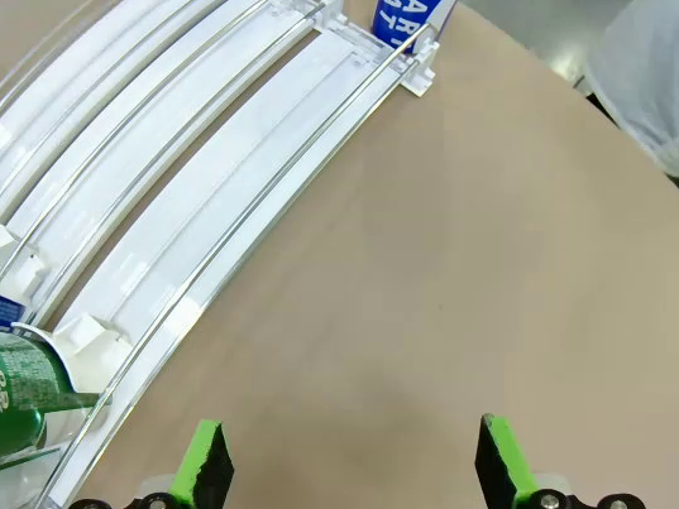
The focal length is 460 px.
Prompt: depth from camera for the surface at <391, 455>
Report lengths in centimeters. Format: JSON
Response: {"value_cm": 23.9}

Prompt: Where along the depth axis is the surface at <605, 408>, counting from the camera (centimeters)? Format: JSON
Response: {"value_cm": 26.0}

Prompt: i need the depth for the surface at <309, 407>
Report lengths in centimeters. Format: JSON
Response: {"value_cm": 24.1}

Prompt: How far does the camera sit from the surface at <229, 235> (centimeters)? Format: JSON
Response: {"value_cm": 25.6}

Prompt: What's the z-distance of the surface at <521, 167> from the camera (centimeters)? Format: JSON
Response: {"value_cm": 29.7}

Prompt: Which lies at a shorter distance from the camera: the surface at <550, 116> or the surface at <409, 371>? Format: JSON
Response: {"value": "surface at <409, 371>"}

